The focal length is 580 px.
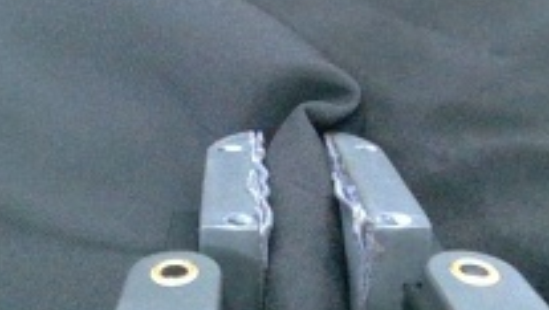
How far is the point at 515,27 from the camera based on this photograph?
137 millimetres

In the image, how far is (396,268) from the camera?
0.269 feet

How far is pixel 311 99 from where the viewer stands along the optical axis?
0.452ft

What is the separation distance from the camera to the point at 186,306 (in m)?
0.07

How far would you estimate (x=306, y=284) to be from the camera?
86mm

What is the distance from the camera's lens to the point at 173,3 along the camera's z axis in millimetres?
159

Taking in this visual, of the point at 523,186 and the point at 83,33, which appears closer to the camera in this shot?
the point at 523,186

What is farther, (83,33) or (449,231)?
(83,33)

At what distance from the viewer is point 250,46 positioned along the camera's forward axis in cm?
14.3

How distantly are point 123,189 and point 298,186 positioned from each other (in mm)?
50

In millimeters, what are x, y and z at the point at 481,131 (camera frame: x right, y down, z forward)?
(45, -5, 130)

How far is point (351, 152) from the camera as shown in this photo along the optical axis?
0.365 ft

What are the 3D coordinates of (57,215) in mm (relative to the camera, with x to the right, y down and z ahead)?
(-52, 14, 134)

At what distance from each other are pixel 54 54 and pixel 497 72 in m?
0.12

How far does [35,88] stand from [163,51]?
38 millimetres

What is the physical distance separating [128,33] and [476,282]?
0.389ft

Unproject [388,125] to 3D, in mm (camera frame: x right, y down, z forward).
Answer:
(26, -7, 136)

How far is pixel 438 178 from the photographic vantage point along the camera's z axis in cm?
12.5

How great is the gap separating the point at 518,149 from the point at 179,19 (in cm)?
9.0

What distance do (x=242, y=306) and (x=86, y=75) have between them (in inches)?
4.00
